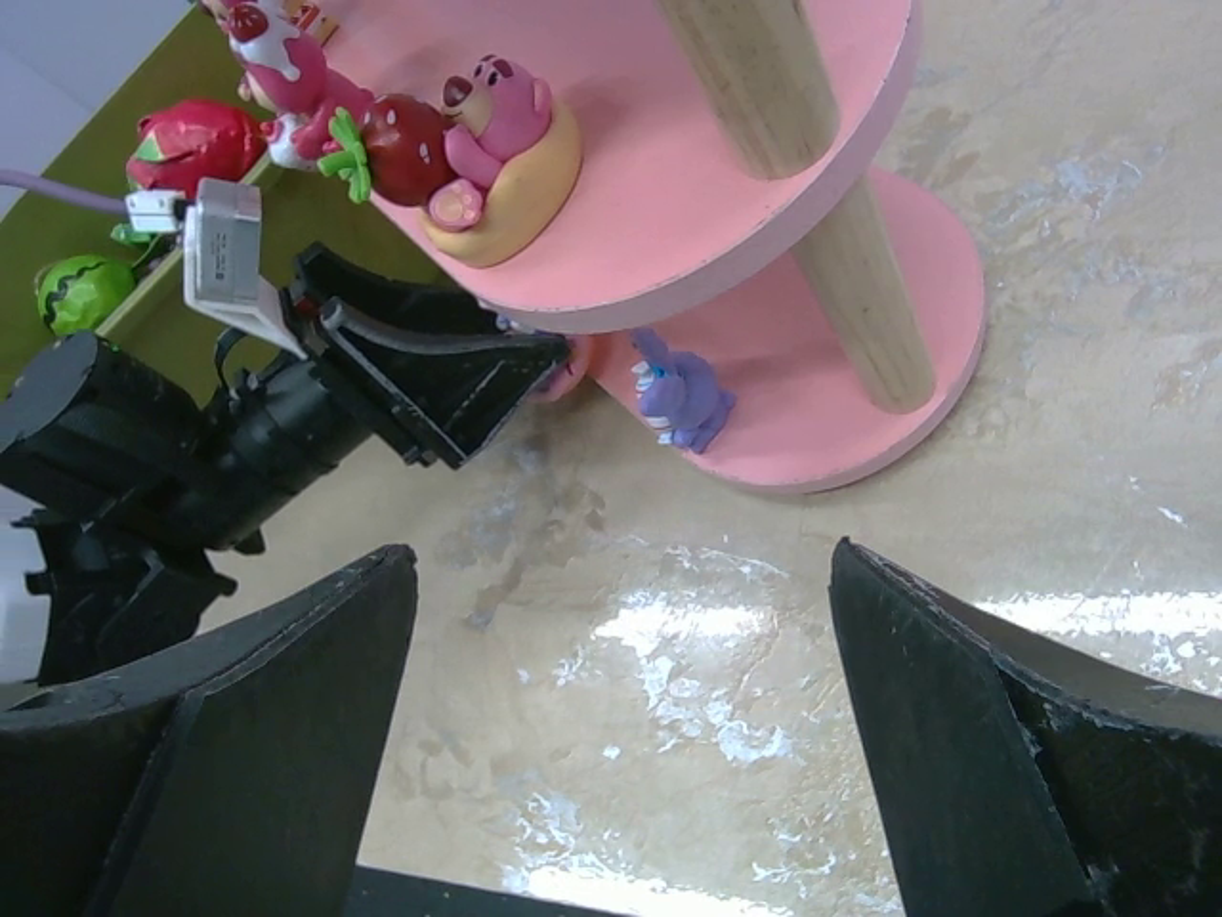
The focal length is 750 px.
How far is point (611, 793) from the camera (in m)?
0.369
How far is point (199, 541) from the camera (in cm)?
36.0
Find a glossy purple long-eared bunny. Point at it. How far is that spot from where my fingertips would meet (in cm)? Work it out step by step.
Where the fingertips would meet: at (619, 560), depth ~ 14.9 cm
Glossy purple long-eared bunny: at (680, 400), depth ~ 31.7 cm
Forward = object depth - fingertip depth = 31.7 - 14.9 = 16.8 cm
Right of the fingertips ~ 2.4 cm
Down from the fingertips ~ -4.7 cm
Total distance = sqrt(forward**2 + right**2 + down**2) = sqrt(16.8**2 + 2.4**2 + (-4.7)**2) = 17.6 cm
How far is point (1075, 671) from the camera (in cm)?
8.4
